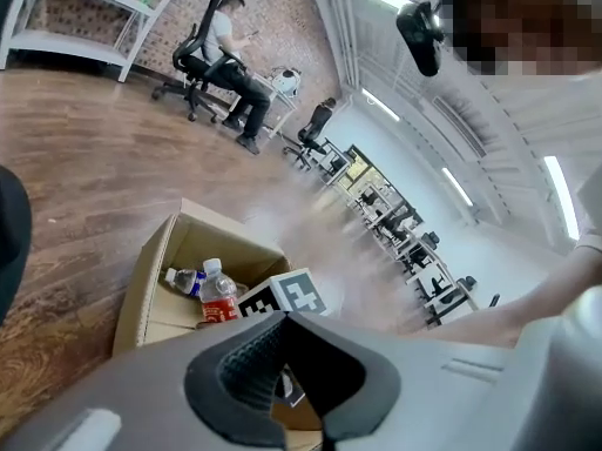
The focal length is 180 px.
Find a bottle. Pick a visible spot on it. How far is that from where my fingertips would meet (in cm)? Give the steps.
Where the fingertips would meet: pixel (294, 306), depth ~ 11.0 cm
Bottle: pixel (217, 295), depth ~ 26.0 cm
Ahead = object depth - fingertip depth = 26.0 - 11.0 = 15.0 cm
Right of the fingertips ~ -10.9 cm
Down from the fingertips ~ 5.8 cm
Distance = sqrt(ahead**2 + right**2 + down**2) = sqrt(15.0**2 + (-10.9)**2 + 5.8**2) = 19.4 cm
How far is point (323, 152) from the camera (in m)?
3.11
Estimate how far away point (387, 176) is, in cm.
424.5
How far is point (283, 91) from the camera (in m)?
2.33
